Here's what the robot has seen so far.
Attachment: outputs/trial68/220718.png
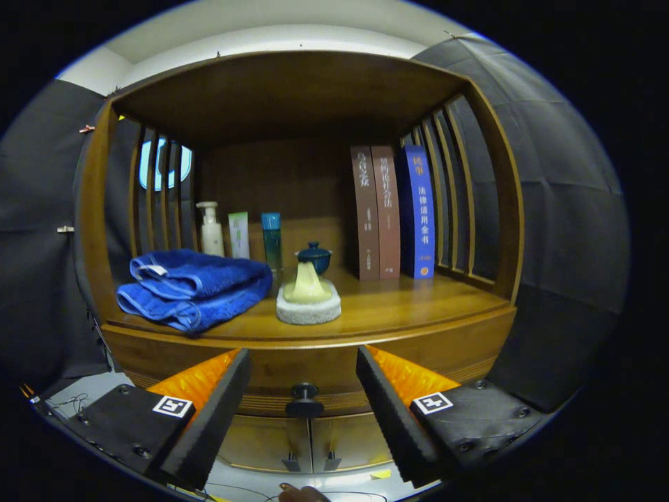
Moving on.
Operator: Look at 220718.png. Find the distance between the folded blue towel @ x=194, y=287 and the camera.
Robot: 21.5 centimetres
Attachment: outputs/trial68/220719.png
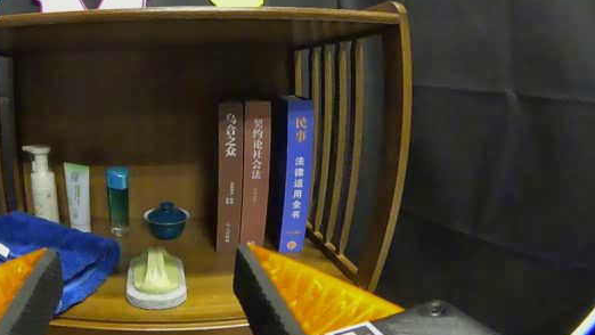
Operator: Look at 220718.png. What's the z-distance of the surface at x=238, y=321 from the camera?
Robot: 22.8 centimetres
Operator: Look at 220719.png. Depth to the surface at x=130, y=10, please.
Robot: 28.4 centimetres
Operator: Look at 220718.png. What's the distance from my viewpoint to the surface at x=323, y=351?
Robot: 18.5 centimetres
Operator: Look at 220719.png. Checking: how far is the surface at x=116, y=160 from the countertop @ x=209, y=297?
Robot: 36.4 centimetres
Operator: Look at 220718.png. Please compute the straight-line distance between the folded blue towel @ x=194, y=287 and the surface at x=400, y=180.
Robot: 38.1 centimetres
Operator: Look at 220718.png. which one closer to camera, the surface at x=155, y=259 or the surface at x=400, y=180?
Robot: the surface at x=155, y=259
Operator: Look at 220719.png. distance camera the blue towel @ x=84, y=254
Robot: 40.6 centimetres
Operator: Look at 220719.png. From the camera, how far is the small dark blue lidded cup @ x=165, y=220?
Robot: 57.2 centimetres
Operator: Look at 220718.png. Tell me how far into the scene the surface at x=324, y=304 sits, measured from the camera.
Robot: 23.7 centimetres
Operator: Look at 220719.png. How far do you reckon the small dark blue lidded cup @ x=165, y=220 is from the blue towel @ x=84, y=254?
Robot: 17.7 centimetres
